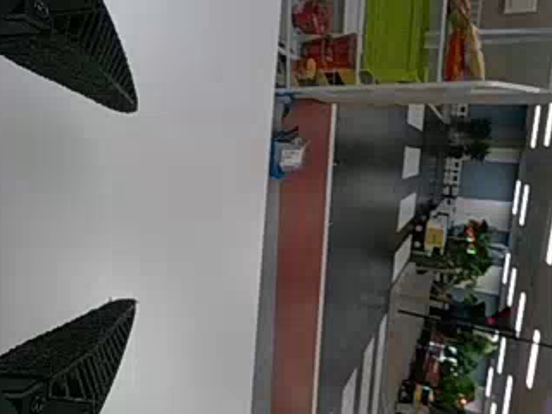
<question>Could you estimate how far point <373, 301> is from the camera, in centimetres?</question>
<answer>526.8cm</answer>
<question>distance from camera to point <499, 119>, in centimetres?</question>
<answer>1009.3cm</answer>
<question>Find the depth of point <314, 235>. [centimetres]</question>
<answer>307.8cm</answer>
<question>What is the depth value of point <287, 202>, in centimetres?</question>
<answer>259.2cm</answer>
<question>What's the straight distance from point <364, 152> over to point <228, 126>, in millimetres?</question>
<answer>3881mm</answer>
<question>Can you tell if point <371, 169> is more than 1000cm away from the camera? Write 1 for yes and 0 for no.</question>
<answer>0</answer>
